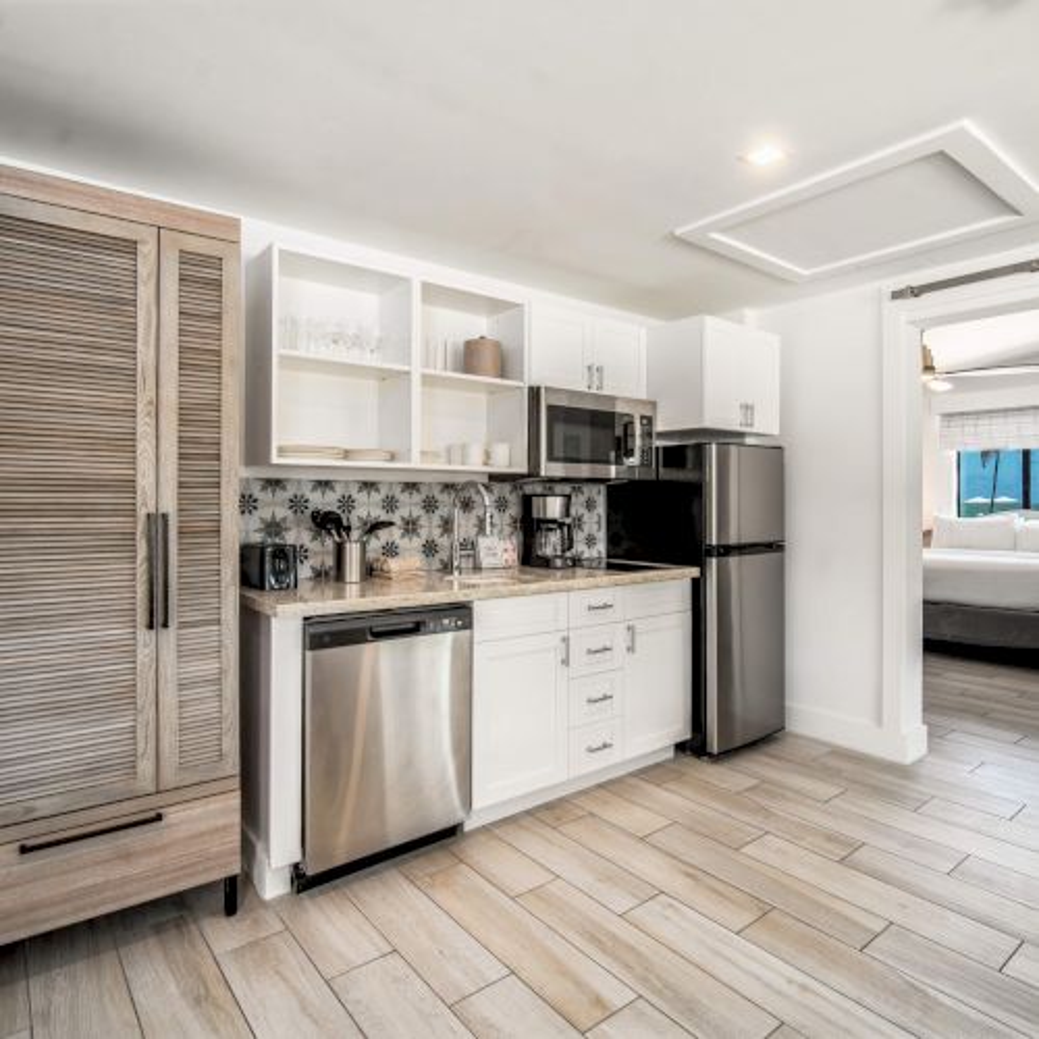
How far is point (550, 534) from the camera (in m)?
3.56
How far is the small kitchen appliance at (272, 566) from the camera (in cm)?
255.5
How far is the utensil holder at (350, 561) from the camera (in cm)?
280.1
